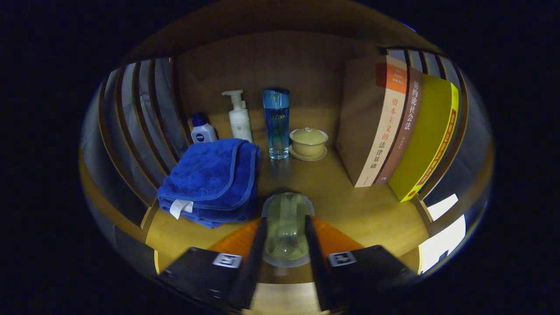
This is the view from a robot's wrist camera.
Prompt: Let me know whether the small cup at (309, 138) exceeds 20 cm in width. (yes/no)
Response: no

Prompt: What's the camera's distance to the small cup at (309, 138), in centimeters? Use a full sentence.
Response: The camera is separated from the small cup at (309, 138) by 28.6 cm.

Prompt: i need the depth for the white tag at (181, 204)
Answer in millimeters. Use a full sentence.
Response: The white tag at (181, 204) sits 168 mm from the camera.

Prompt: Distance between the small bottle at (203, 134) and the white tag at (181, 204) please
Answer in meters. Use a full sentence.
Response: The small bottle at (203, 134) and the white tag at (181, 204) sit about 0.209 m from each other.

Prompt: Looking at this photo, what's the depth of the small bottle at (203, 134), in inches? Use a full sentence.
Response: The small bottle at (203, 134) has a depth from the camera of 11.9 in.

